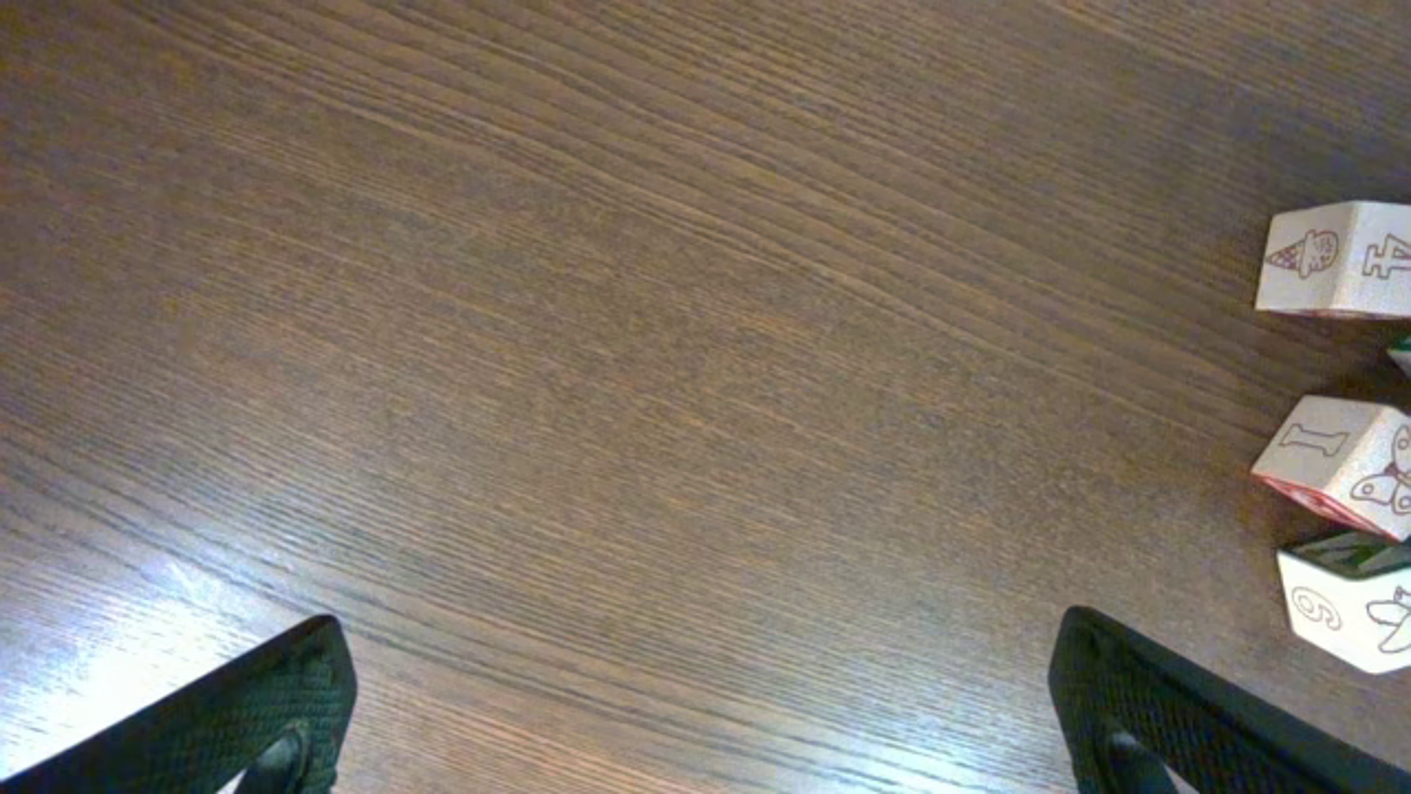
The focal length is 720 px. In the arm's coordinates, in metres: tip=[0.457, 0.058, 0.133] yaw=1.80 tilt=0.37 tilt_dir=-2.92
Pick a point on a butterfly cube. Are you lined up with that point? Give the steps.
Butterfly cube: pixel (1334, 274)
Spot straight below the gripper: (703, 465)
Error right in the image ≈ 0.179 m
Error up in the image ≈ 0.063 m
Image right, in the arm's axes = (cos(yaw), sin(yaw)) = (cos(1.80), sin(1.80)) = (-0.227, 0.974)
Image up, in the arm's axes = (-sin(yaw), cos(yaw)) = (-0.974, -0.227)
Move = error right × image right + error up × image up = 0.179 × (-0.227, 0.974) + 0.063 × (-0.974, -0.227) = (-0.102, 0.160) m
Goal = tip + move = (0.457, 0.058) + (-0.102, 0.160) = (0.355, 0.218) m
Distance to move = √((-0.102)² + 0.160²) = 0.190 m
Lined up (within 0.02 m)? 0.190 ≥ 0.02, so no
